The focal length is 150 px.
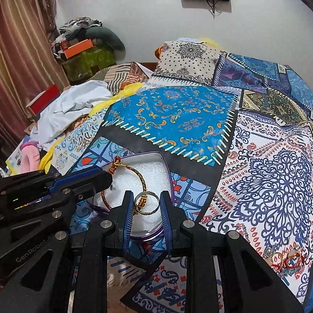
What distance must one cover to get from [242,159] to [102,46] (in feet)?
5.371

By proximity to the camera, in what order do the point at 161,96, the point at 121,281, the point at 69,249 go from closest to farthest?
the point at 69,249, the point at 121,281, the point at 161,96

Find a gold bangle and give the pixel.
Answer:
(146,205)

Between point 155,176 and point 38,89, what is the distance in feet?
5.879

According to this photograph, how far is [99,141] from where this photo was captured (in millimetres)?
223

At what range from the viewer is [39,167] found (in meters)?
0.426

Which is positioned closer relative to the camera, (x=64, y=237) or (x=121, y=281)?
(x=64, y=237)

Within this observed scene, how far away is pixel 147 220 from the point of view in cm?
13.2

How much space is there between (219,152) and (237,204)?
92 millimetres

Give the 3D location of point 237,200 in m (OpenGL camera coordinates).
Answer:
(0.080, -0.043, -0.127)

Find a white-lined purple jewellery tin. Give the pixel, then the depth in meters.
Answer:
[161, 159], 0.167 meters

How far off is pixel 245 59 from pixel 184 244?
2.457 ft

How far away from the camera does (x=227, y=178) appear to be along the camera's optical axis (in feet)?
0.565

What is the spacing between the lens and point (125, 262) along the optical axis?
4.70 inches

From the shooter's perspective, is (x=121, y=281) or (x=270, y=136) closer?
(x=121, y=281)

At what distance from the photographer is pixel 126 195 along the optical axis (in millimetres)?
108

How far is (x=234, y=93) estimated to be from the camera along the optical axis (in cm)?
32.5

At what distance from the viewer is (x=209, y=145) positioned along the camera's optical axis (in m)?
0.205

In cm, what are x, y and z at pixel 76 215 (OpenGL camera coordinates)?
(-10.0, -7.5, -16.0)
